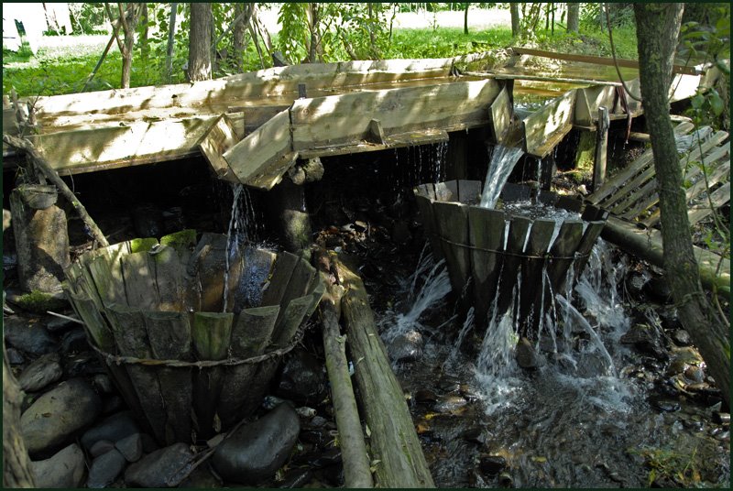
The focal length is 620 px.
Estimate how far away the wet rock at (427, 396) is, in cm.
522.9
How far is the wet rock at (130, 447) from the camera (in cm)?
439.1
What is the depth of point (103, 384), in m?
4.770
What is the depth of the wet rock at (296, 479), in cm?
432.0
